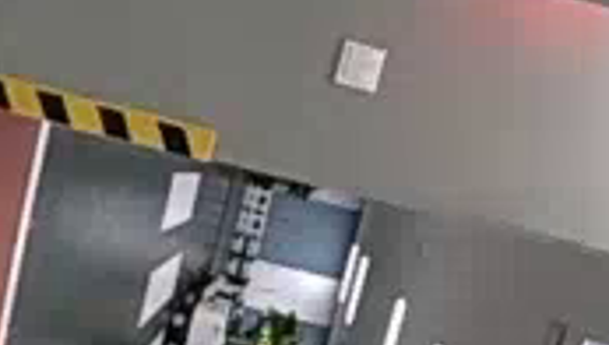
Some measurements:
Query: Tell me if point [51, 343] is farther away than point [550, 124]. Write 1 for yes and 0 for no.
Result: 1
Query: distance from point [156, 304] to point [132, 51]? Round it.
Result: about 571 cm
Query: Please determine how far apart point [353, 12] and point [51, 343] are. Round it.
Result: about 275 cm
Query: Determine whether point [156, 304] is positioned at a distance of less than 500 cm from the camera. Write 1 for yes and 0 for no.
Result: 0
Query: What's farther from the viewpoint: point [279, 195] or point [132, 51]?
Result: point [279, 195]
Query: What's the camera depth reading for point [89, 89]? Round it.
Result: about 227 cm
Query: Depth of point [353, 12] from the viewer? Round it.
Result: about 228 cm
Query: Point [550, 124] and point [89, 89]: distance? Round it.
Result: about 135 cm
